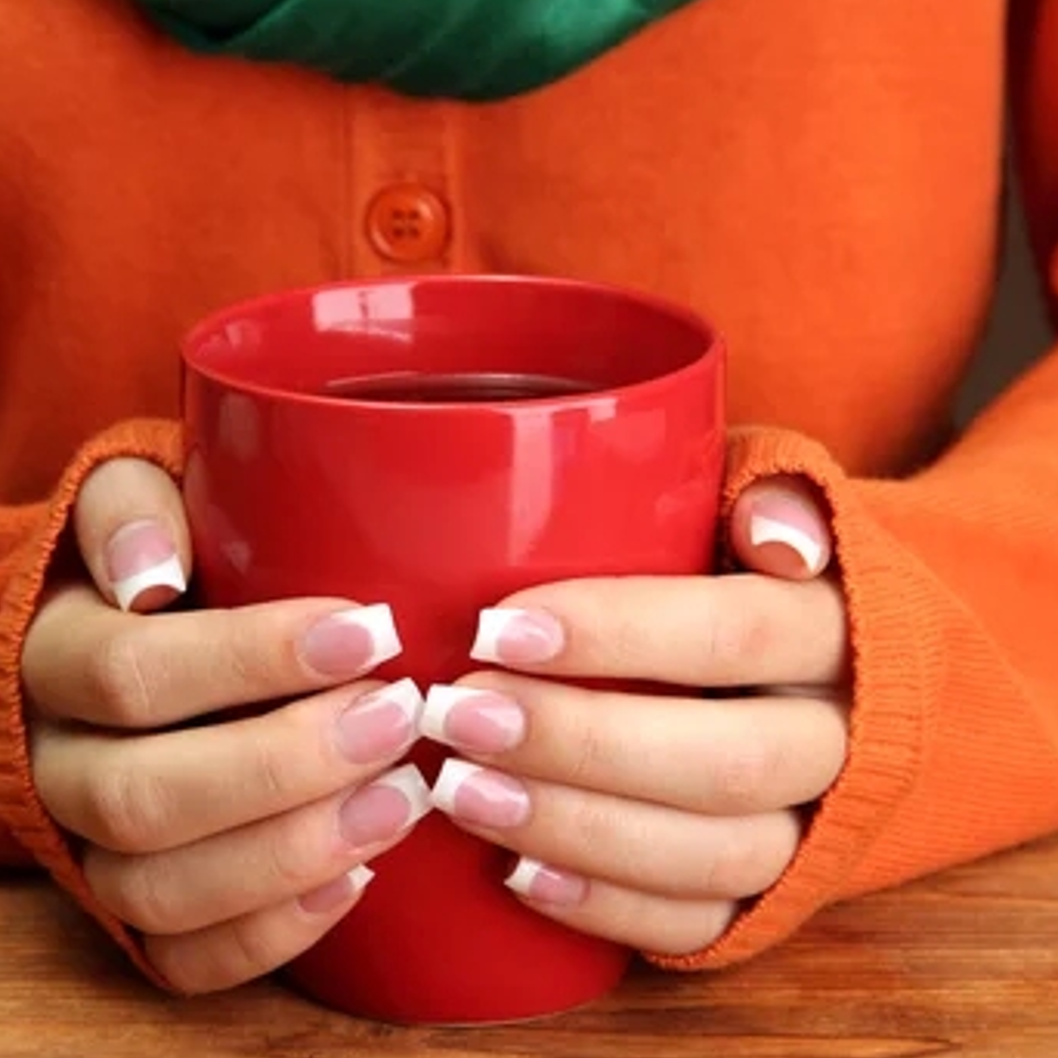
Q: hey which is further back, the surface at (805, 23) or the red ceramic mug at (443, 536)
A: surface at (805, 23)
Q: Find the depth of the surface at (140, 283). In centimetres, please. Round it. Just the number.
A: 69
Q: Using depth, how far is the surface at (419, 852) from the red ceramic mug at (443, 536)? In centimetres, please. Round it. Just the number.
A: 6
